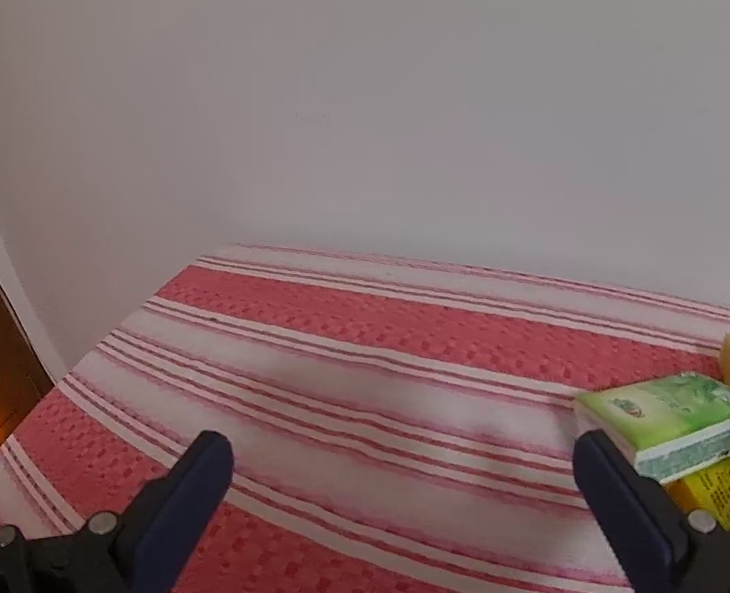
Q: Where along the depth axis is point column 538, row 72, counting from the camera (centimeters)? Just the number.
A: 22.3
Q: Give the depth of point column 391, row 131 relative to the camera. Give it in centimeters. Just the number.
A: 28.6
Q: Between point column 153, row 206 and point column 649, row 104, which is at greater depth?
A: point column 153, row 206
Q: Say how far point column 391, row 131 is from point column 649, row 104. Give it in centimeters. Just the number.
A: 18.4
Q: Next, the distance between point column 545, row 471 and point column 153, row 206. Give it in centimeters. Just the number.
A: 45.7
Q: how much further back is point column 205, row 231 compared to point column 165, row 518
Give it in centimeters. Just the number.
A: 34.4
